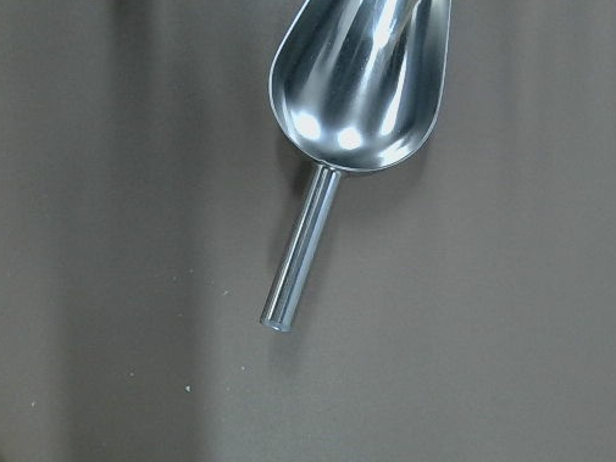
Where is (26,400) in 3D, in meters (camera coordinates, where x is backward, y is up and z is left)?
(-0.359, -0.108, 0.178)

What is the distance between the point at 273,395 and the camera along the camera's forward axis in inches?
14.23

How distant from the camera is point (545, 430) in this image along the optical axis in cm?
36.5

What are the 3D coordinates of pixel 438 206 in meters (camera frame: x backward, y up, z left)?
(-0.361, 0.016, -0.084)

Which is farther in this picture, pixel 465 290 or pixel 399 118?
pixel 465 290

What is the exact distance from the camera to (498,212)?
36.2 cm

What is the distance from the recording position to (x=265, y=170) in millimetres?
359

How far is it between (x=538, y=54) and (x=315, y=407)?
269 mm

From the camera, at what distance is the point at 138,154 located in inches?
14.07

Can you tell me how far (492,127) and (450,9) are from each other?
3.04 inches

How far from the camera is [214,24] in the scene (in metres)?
0.357

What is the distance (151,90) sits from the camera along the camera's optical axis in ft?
1.171

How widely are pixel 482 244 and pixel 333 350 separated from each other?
0.118 metres

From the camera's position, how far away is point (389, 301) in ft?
1.186

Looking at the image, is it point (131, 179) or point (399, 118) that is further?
point (131, 179)

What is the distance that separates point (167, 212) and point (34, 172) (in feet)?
0.280

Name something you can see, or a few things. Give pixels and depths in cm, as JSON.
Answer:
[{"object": "steel scoop", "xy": [359, 71], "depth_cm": 33.2}]
